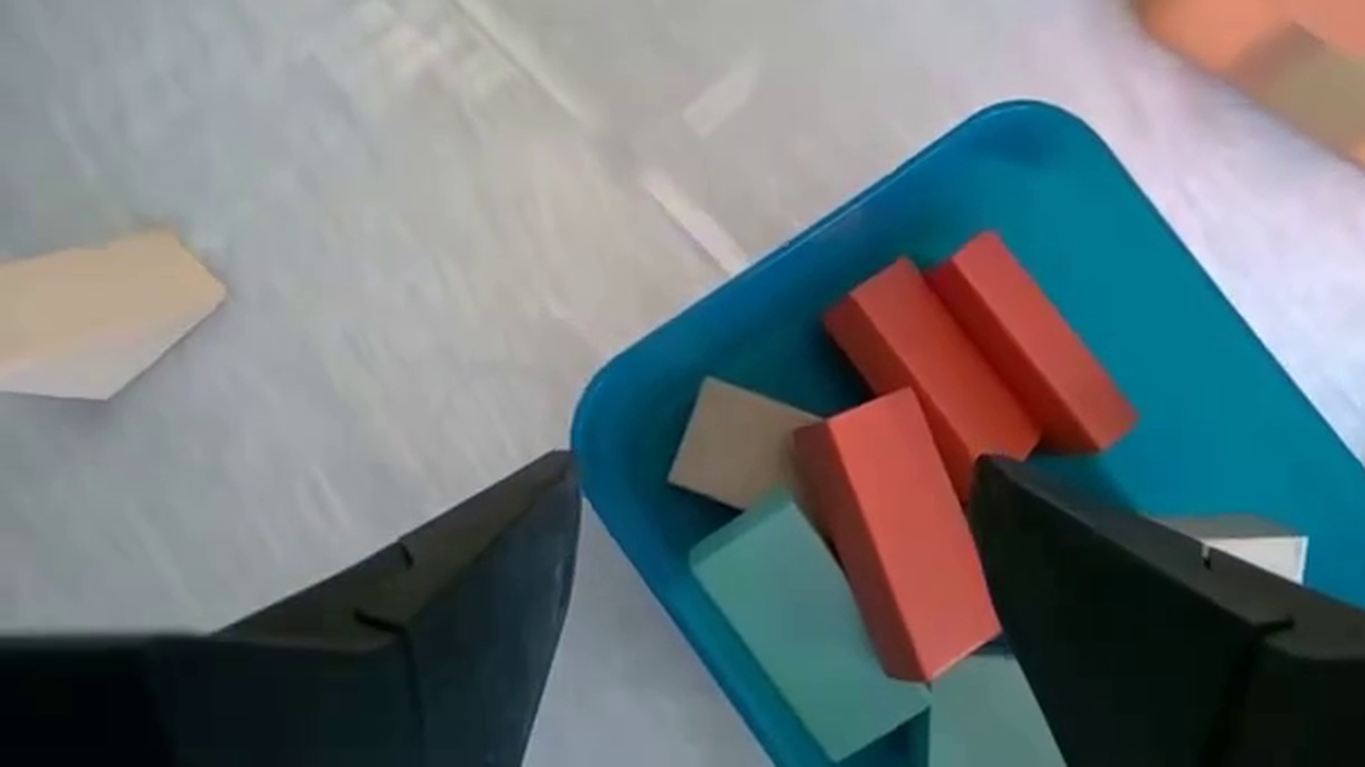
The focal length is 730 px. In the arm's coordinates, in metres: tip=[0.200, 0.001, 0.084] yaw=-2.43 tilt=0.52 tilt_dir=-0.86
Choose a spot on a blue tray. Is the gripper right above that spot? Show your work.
Blue tray: pixel (1233, 449)
Going straight down, the gripper lands at: (757, 484)
Gap right in the image ~ 0.107 m
Gap up in the image ~ 0.008 m
Image right, in the arm's axes = (cos(yaw), sin(yaw)) = (cos(-2.43), sin(-2.43)) = (-0.757, -0.653)
Image up, in the arm's axes = (-sin(yaw), cos(yaw)) = (0.653, -0.757)
Move = gap right * image right + gap up * image up = 0.107 * (-0.757, -0.653) + 0.008 * (0.653, -0.757) = (-0.076, -0.076) m
New position = tip + move = (0.200, 0.001) + (-0.076, -0.076) = (0.124, -0.075) m
Distance to move = sqrt((-0.076)**2 + (-0.076)**2) = 0.107 m
Lined up (within 0.02 m)? 0.107 >= 0.02, so no
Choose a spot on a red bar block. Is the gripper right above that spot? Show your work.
Red bar block: pixel (884, 501)
Going straight down, the gripper lands at: (757, 484)
Gap right in the image ~ 0.026 m
Gap up in the image ~ -0.003 m
Image right, in the arm's axes = (cos(yaw), sin(yaw)) = (cos(-2.43), sin(-2.43)) = (-0.757, -0.653)
Image up, in the arm's axes = (-sin(yaw), cos(yaw)) = (0.653, -0.757)
Move = gap right * image right + gap up * image up = 0.026 * (-0.757, -0.653) + (-0.003) * (0.653, -0.757) = (-0.022, -0.015) m
New position = tip + move = (0.200, 0.001) + (-0.022, -0.015) = (0.178, -0.014) m
Distance to move = sqrt((-0.022)**2 + (-0.015)**2) = 0.027 m
Lined up (within 0.02 m)? 0.027 >= 0.02, so no
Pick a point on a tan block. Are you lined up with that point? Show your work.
Tan block: pixel (101, 306)
Going straight down, the gripper lands at: (757, 484)
Gap right in the image ~ -0.166 m
Gap up in the image ~ 0.044 m
Image right, in the arm's axes = (cos(yaw), sin(yaw)) = (cos(-2.43), sin(-2.43)) = (-0.757, -0.653)
Image up, in the arm's axes = (-sin(yaw), cos(yaw)) = (0.653, -0.757)
Move = gap right * image right + gap up * image up = -0.166 * (-0.757, -0.653) + 0.044 * (0.653, -0.757) = (0.154, 0.075) m
New position = tip + move = (0.200, 0.001) + (0.154, 0.075) = (0.354, 0.076) m
Distance to move = sqrt(0.154**2 + 0.075**2) = 0.171 m
Lined up (within 0.02 m)? 0.171 >= 0.02, so no
